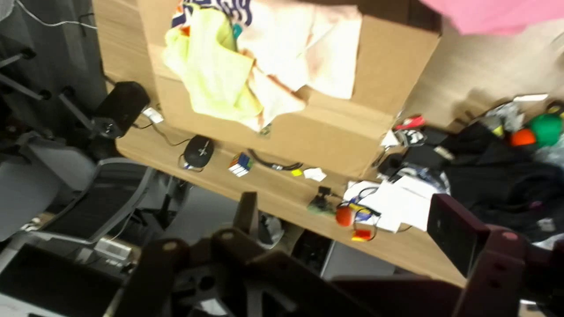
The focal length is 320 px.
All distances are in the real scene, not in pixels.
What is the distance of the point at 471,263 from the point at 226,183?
4.334ft

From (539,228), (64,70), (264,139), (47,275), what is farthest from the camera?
(47,275)

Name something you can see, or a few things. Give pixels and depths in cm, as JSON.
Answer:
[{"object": "pale printed shirt", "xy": [282, 39], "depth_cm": 43.8}]

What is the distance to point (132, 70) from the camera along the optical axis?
1027mm

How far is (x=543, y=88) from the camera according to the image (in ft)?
2.37

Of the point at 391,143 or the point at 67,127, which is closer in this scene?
the point at 391,143

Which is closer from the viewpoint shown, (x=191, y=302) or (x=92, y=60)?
(x=191, y=302)

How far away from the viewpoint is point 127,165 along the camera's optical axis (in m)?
2.13

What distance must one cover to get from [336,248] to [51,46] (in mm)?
2260

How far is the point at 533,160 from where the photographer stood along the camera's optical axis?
0.77 meters

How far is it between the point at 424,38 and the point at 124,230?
9.880 feet

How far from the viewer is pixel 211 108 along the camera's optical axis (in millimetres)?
547

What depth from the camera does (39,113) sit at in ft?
9.38

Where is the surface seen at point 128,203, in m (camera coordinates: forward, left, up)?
(1.849, 0.885, -0.247)

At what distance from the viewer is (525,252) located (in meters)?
0.11

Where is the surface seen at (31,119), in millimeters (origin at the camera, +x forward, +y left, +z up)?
(2976, 2311, 373)

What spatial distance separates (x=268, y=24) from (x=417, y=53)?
0.22m

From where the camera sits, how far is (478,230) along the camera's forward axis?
0.13 m
